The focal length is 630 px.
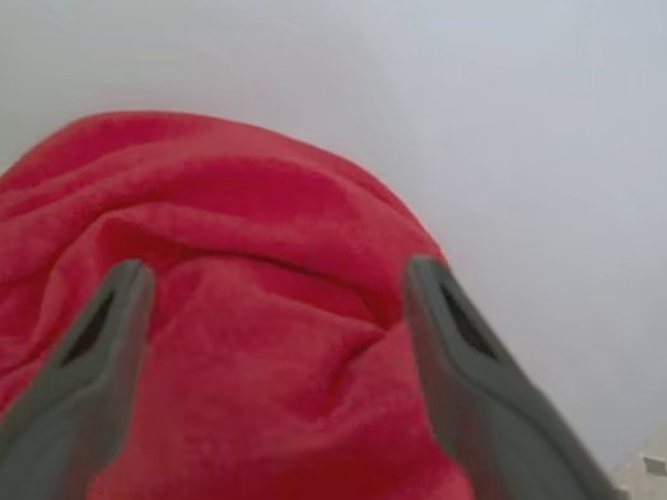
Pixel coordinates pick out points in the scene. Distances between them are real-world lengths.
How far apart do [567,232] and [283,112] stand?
3.49 inches

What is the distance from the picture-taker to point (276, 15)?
0.153m

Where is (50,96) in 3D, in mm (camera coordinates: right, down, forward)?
(-68, -37, 140)

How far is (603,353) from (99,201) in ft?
0.488

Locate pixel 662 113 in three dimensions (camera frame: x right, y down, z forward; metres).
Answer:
(0.089, -0.038, 0.178)

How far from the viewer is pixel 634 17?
169 millimetres

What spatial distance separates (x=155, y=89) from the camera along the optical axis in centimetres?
14.7

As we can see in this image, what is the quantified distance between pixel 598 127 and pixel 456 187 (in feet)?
0.139

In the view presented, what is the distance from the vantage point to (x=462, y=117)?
0.172 metres

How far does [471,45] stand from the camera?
0.547 ft

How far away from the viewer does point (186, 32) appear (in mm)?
149

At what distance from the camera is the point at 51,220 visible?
127 millimetres

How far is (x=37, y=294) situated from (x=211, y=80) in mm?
65

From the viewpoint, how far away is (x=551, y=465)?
6.9cm

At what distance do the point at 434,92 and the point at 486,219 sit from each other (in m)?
0.039

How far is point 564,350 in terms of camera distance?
0.634ft

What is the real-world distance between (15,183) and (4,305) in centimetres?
2.8

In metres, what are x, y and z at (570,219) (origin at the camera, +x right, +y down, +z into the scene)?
(0.066, -0.009, 0.185)
